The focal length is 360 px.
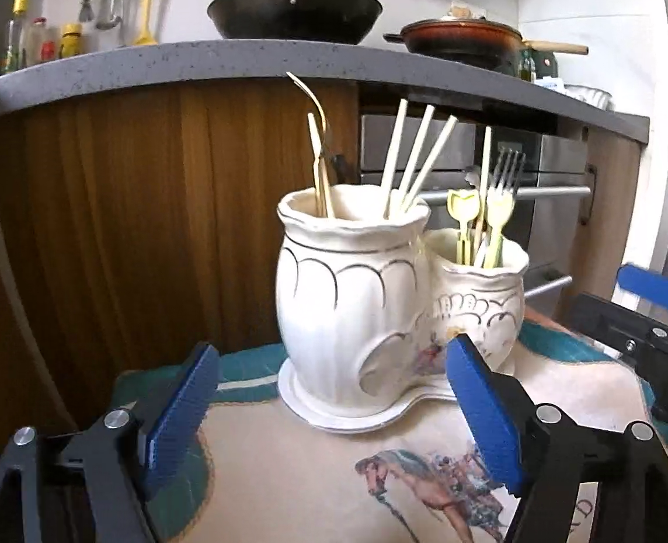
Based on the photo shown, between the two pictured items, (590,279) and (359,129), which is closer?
(359,129)

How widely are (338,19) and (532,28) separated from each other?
1.05m

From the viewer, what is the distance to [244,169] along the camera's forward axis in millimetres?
392

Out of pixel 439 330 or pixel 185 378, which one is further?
pixel 439 330

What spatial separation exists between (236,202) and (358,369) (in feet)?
0.92

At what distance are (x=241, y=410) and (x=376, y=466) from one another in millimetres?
105

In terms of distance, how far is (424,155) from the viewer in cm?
47.7

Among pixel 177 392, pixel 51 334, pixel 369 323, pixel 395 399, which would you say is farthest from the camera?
pixel 51 334

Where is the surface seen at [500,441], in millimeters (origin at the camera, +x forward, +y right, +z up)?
(74, 40, -42)

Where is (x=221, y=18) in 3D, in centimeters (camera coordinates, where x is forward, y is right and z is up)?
(53.5, -21.6, 47.7)

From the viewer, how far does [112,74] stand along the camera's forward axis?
26.9 cm

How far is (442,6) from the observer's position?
94.4 cm

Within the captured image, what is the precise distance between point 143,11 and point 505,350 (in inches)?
38.97

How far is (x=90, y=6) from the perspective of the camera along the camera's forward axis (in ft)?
1.77

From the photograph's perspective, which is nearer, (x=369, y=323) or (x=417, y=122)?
(x=369, y=323)

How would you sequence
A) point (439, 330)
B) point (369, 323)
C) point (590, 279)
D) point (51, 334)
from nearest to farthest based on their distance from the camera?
point (369, 323) < point (439, 330) < point (51, 334) < point (590, 279)

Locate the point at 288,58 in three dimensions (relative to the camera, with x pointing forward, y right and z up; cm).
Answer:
(33.4, -4.9, 22.7)

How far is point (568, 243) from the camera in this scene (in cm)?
71.7

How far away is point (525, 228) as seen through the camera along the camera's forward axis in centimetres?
63.2

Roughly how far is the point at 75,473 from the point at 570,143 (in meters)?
0.85

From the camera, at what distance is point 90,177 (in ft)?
1.05

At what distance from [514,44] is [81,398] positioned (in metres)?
1.13

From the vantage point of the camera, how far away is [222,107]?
0.35m
